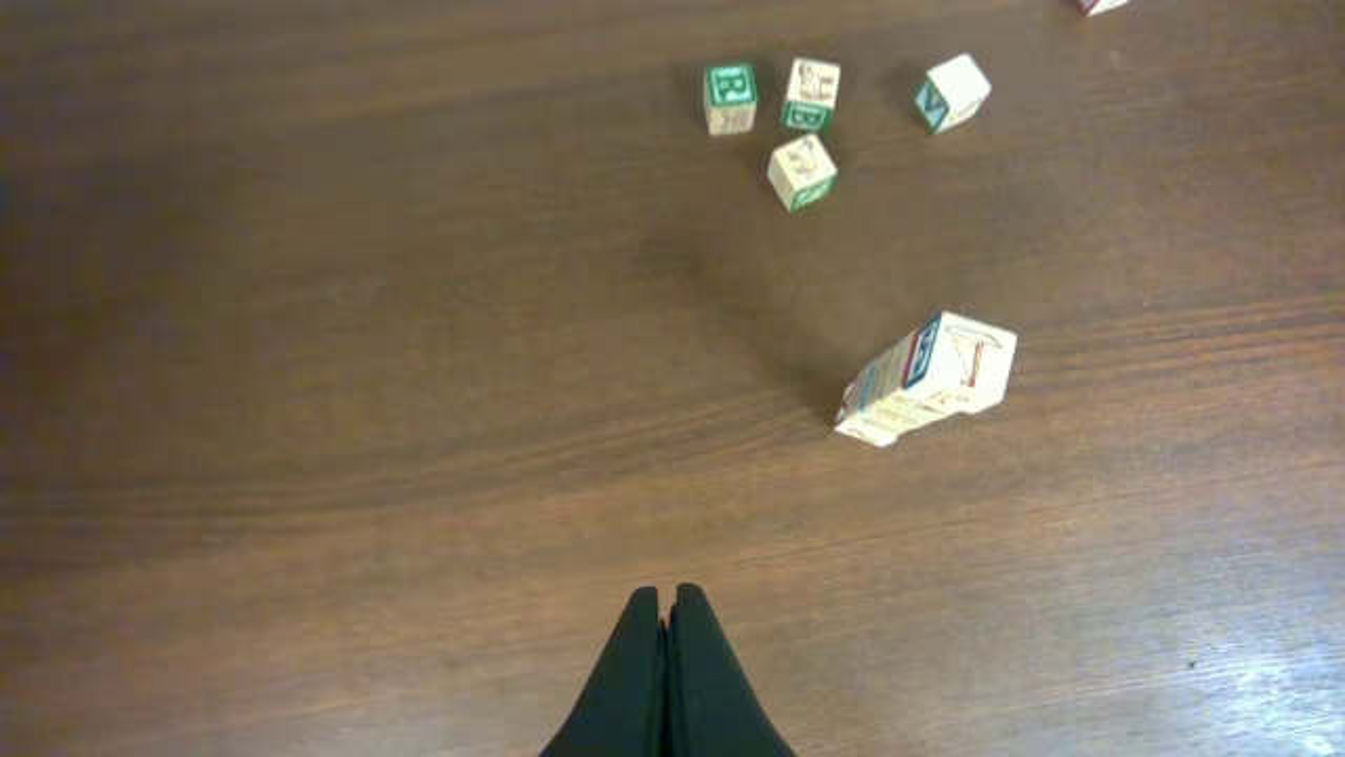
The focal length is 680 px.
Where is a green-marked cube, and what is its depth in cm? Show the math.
Location: (730, 83)
Edge pixels: (731, 66), (731, 133)
Span in the image = 133 - 66 = 67 px
Actual span ≈ 4.1 cm
Distance from the camera = focal length * actual span / span in the image = 680 * 4.1 / 67 = 41.6 cm
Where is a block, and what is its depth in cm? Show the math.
Location: (955, 91)
Edge pixels: (938, 66), (965, 118)
Span in the image = sqrt((965 - 938)^2 + (118 - 66)^2) = 59 px
Actual span ≈ 3.7 cm
Distance from the camera = focal length * actual span / span in the image = 680 * 3.7 / 59 = 42.6 cm
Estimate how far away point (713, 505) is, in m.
0.41
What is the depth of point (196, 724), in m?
0.38
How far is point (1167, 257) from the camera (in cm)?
43.3
